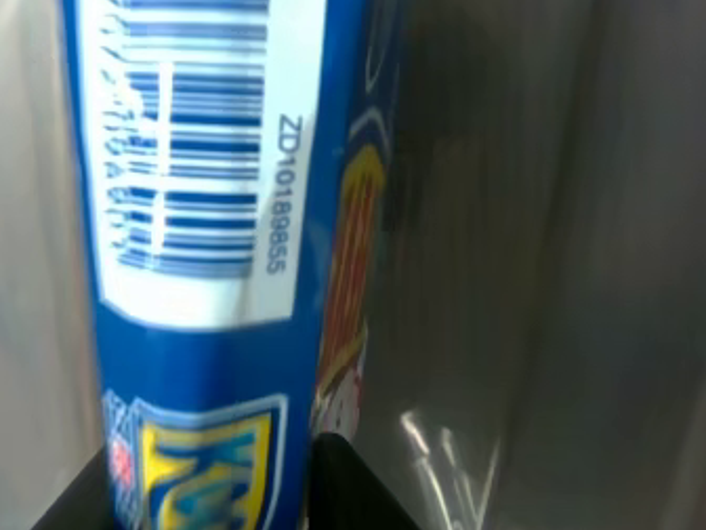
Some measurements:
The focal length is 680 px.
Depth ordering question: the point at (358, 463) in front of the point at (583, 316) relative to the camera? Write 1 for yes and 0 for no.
1
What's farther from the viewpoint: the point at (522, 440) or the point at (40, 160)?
The point at (522, 440)
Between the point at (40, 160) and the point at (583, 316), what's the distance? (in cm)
About 13.7 centimeters
